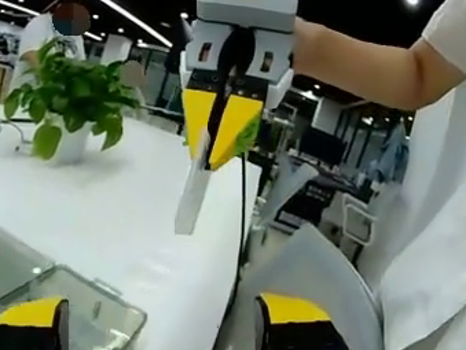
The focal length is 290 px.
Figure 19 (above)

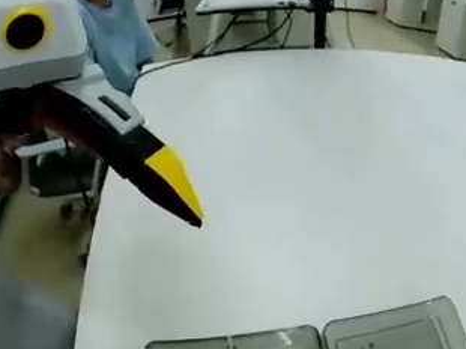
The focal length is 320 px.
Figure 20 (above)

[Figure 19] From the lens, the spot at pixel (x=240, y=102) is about 6.4 in away.
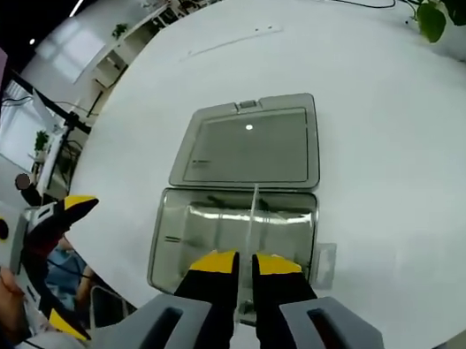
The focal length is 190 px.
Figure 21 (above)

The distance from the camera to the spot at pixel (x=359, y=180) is 6.3 in.
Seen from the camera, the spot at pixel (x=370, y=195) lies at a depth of 5.9 in.
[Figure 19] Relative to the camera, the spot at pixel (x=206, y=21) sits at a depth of 8.2 in.
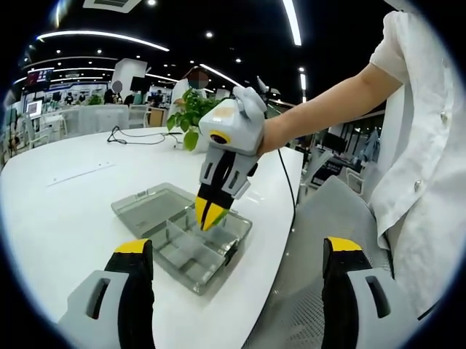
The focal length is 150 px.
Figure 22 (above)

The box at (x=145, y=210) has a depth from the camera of 10.1 in.
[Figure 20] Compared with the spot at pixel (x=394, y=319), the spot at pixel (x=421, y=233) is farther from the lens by 3.6 in.
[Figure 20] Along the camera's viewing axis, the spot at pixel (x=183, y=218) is 6.9 in out.
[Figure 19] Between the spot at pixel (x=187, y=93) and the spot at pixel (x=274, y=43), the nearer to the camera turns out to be the spot at pixel (x=187, y=93).
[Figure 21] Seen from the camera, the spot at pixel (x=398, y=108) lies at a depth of 6.2 in.
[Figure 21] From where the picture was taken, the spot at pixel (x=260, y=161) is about 7.5 in away.
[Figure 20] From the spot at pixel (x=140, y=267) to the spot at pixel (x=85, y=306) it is 2.6 in.
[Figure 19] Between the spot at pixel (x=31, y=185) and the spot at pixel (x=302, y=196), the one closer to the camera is the spot at pixel (x=31, y=185).
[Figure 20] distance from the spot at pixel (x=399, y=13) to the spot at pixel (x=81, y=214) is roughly 178.7 in
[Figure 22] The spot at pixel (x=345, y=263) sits 2.5 in from the camera.
